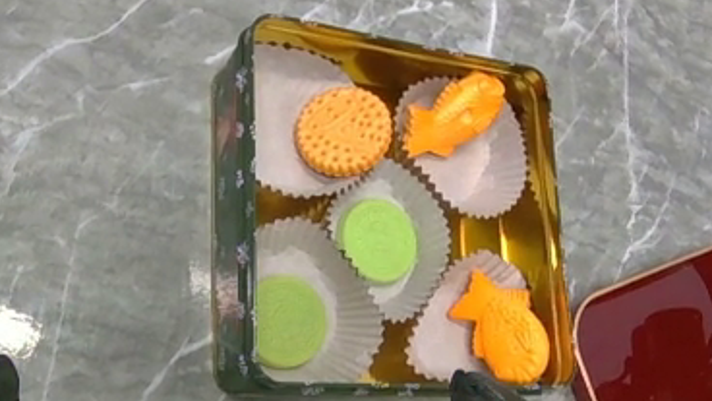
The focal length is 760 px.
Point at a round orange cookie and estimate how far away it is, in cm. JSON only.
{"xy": [343, 134], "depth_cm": 37.8}
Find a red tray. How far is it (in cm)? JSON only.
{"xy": [682, 336], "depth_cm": 46.9}
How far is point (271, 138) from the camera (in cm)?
38.3
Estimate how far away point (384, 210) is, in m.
0.39
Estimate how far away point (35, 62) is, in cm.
35.5
